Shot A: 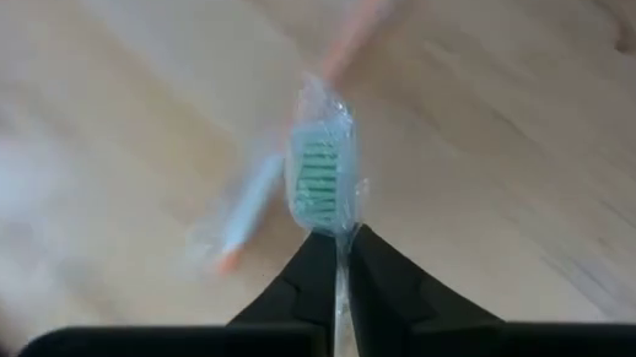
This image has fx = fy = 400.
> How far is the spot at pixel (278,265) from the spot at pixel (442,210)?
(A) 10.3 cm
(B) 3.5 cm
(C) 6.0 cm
C
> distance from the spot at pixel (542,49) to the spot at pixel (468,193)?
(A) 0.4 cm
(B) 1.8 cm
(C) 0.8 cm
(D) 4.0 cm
D
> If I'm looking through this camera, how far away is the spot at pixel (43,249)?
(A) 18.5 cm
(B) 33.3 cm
A
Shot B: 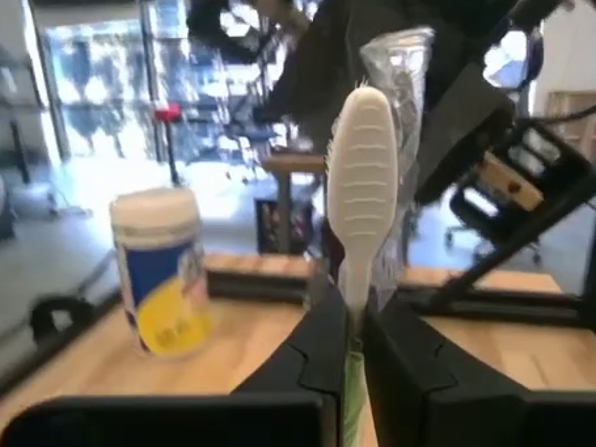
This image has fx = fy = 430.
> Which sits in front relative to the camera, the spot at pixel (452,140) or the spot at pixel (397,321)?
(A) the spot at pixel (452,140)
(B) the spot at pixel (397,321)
B
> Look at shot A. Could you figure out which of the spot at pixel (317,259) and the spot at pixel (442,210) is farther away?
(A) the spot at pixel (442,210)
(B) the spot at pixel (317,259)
A
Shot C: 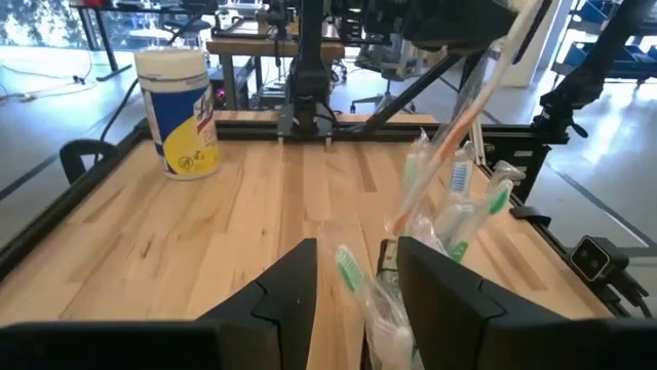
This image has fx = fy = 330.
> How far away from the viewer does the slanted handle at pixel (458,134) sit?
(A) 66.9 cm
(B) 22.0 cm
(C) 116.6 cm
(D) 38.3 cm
B
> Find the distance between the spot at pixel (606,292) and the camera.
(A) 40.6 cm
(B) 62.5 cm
A
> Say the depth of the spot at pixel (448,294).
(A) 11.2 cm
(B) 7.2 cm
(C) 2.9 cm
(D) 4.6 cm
B
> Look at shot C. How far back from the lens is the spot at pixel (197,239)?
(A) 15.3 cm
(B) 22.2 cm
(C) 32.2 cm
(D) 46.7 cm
D
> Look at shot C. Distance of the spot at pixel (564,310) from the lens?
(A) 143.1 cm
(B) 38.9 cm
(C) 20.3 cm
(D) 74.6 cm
B
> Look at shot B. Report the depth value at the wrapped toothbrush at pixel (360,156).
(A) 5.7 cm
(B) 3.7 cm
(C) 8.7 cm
C
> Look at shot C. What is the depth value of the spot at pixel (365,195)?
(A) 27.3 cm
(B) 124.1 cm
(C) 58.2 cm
C
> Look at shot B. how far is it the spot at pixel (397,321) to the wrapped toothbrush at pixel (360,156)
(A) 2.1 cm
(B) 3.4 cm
B
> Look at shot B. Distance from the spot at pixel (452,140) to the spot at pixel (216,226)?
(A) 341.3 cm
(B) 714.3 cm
A
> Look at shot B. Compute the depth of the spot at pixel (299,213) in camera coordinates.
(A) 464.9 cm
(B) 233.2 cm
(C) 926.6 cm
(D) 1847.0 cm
B
